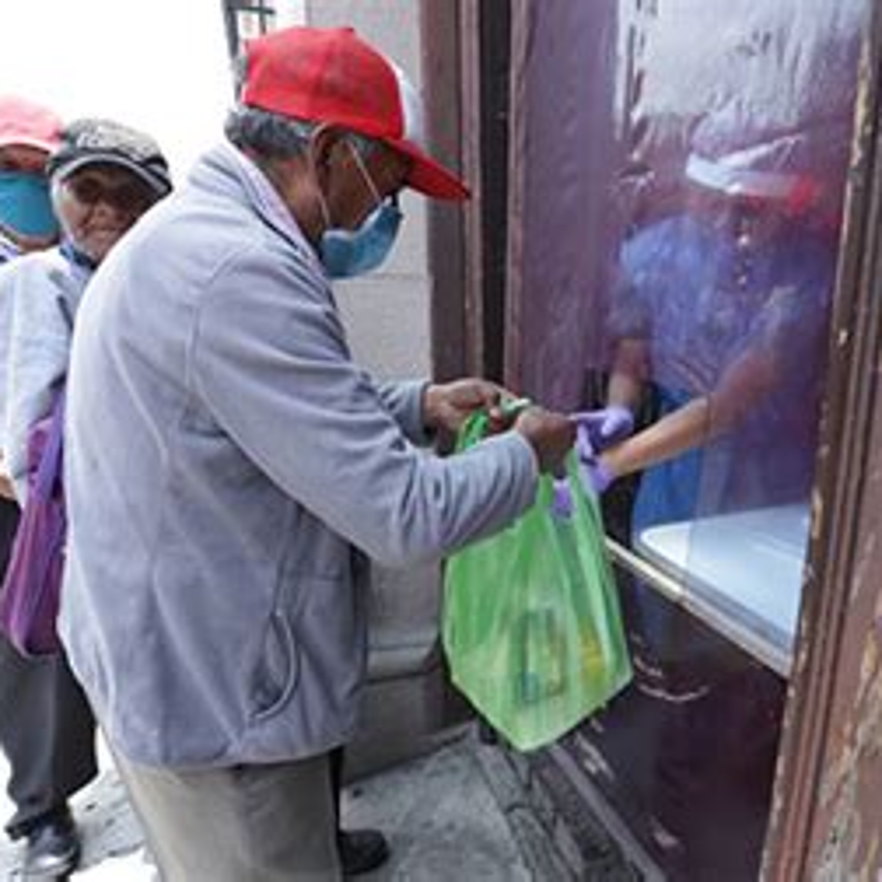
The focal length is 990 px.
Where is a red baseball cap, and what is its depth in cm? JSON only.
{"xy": [344, 96], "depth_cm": 113.2}
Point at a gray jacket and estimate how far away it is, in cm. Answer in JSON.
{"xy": [243, 484], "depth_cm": 111.6}
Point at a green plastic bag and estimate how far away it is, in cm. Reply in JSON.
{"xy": [537, 617], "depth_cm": 134.1}
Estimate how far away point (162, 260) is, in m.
1.047
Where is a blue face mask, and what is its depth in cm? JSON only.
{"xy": [362, 239], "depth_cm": 125.8}
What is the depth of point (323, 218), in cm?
119.9
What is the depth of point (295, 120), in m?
1.137
